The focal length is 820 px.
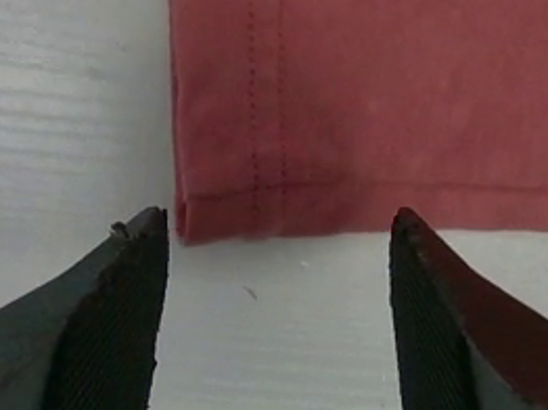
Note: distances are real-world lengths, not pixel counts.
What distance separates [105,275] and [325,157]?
0.210 ft

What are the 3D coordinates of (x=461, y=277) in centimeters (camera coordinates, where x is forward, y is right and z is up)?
(11.4, 2.6, -1.0)

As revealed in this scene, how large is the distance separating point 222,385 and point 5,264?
5.4cm

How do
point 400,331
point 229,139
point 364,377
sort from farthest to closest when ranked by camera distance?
1. point 364,377
2. point 229,139
3. point 400,331

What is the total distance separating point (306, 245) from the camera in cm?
17.4

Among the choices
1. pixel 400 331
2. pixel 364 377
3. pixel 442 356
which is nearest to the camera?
pixel 442 356

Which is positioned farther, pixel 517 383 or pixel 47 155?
pixel 47 155

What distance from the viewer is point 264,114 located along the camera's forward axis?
6.31 inches

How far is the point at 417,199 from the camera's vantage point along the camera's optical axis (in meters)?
0.17

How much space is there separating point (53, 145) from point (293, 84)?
49mm

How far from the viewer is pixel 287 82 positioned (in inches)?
6.25

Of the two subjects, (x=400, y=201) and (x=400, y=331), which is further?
(x=400, y=201)

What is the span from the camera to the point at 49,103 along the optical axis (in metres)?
0.16

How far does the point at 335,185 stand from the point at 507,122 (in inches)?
1.48

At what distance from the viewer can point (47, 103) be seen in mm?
159

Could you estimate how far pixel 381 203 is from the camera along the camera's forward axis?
17.0cm

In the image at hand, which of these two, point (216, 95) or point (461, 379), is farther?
point (216, 95)

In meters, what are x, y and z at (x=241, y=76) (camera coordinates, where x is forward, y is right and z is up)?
(0.157, -0.006, 0.025)

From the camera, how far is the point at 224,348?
0.18m

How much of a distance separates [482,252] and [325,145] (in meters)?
0.04

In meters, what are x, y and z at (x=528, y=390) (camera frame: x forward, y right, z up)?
(0.073, 0.023, -0.017)

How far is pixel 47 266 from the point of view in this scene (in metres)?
0.17

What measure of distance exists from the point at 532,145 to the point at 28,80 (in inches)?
4.01
